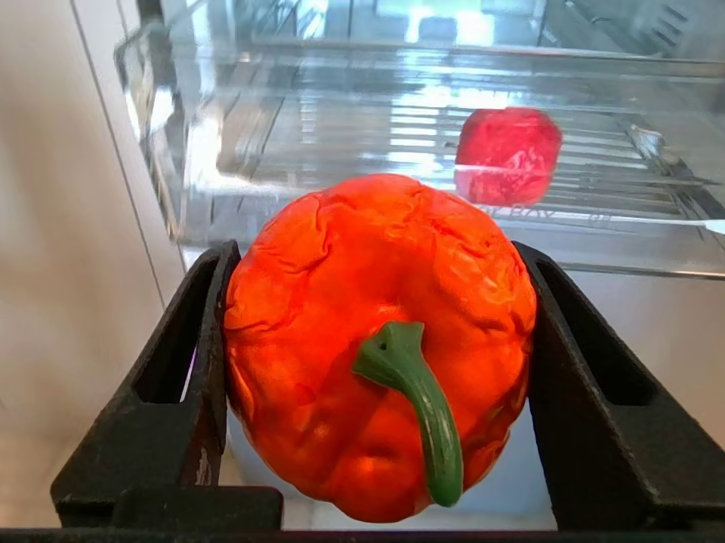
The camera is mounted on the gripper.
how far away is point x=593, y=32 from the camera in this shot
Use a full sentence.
The distance between the lens and point x=593, y=32 is 56 cm.
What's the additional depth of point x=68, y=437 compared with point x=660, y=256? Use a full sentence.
Along the viewing axis, point x=68, y=437 lies beyond point x=660, y=256 by 72 cm.
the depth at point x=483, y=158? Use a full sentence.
The depth of point x=483, y=158 is 35 cm.
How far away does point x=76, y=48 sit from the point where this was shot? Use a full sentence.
The depth of point x=76, y=48 is 53 cm.
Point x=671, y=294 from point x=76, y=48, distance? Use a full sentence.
A string stretched from point x=671, y=294 to point x=76, y=48 would measure 79 cm.
